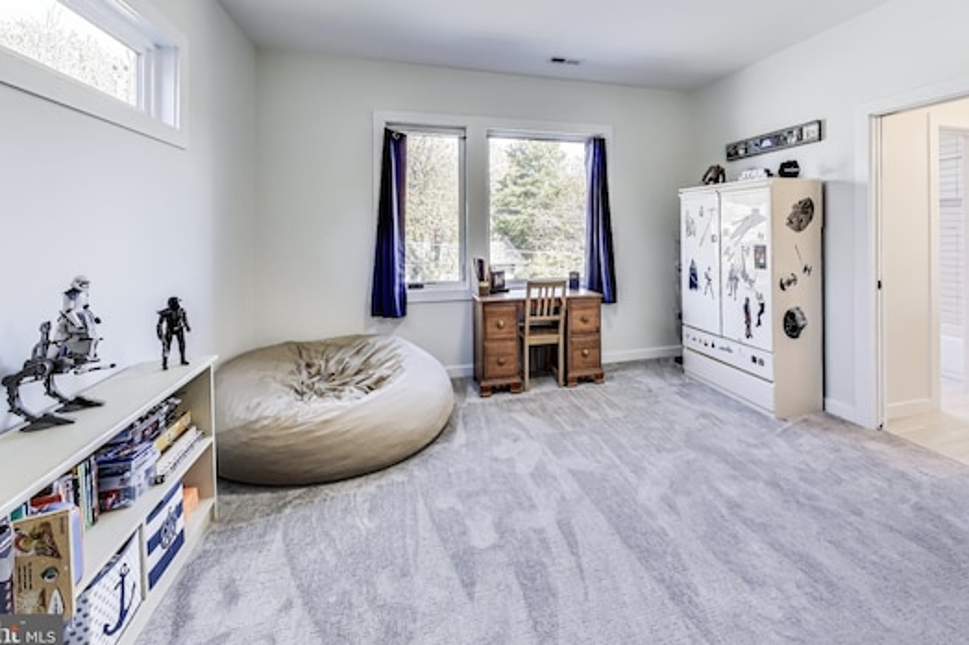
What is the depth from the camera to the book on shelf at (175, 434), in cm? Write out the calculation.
Edge pixels: (156, 449), (191, 415)
Actual size across the view ≈ 19.3 cm
Size in the image = √((191 − 156)² + (449 − 415)²) = 49 px
Focal length ≈ 460 px
Distance from the camera = focal length × actual size / size in the image = 460 × 19.3 / 49 = 181.2 cm
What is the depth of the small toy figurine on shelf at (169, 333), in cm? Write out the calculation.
Edge pixels: (172, 296), (182, 365)
Actual size across the view ≈ 30.4 cm
Size in the image = √((182 − 172)² + (365 − 296)²) = 70 px
Distance from the camera = focal length × actual size / size in the image = 460 × 30.4 / 70 = 199.8 cm
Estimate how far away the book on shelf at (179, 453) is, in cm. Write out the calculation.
Edge pixels: (197, 428), (153, 480)
Actual size across the view ≈ 26.5 cm
Size in the image = √((197 − 153)² + (480 − 428)²) = 68 px
Distance from the camera = focal length × actual size / size in the image = 460 × 26.5 / 68 = 179.3 cm
